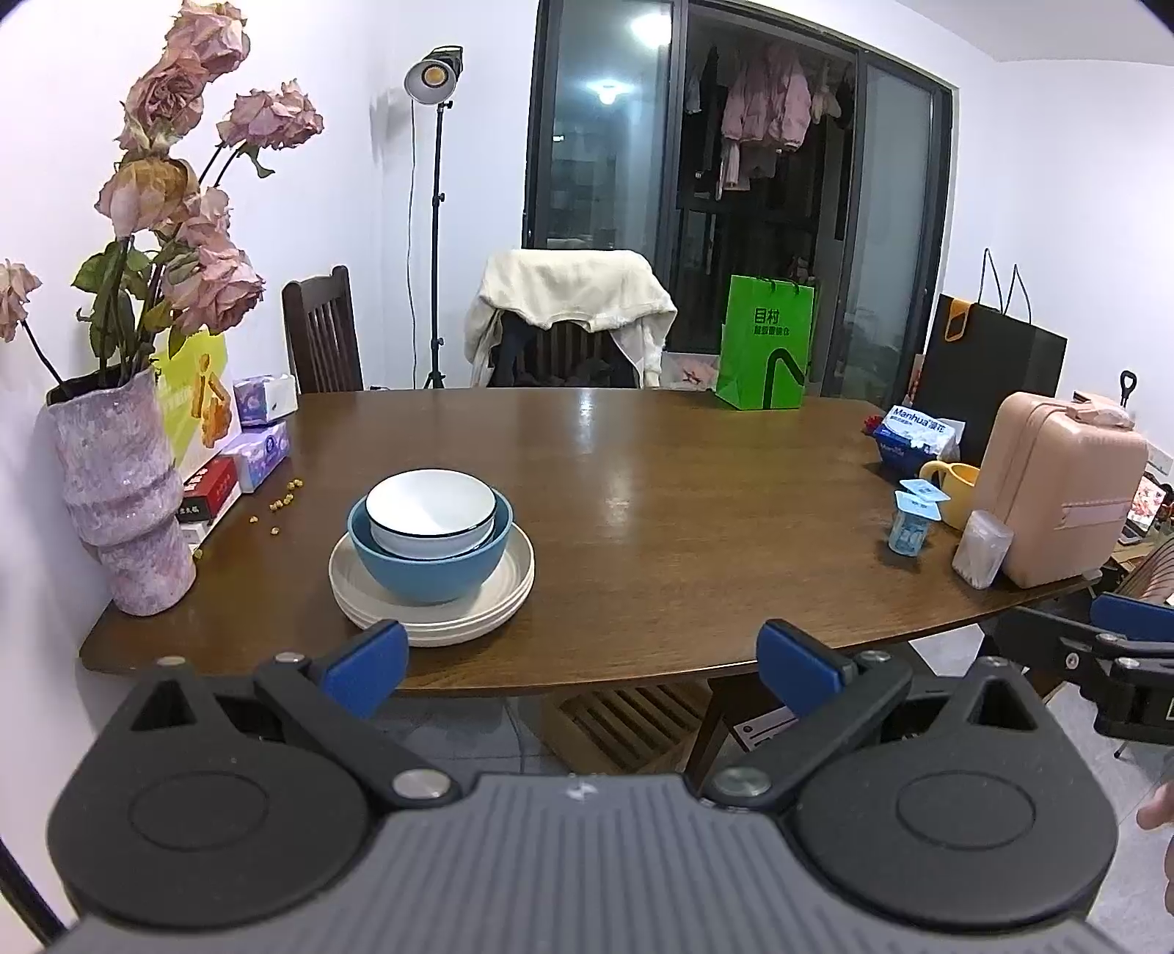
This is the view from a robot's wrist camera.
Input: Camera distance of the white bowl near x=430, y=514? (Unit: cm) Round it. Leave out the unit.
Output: 47
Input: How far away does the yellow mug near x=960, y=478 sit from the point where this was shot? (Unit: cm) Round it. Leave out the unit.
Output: 68
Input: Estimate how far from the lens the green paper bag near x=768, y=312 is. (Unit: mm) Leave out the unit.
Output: 1021
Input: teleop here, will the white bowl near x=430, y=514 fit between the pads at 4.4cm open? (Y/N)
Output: N
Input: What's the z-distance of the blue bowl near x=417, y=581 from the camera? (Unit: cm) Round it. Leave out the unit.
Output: 43
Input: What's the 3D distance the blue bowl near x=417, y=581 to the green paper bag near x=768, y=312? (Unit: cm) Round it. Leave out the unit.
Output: 89
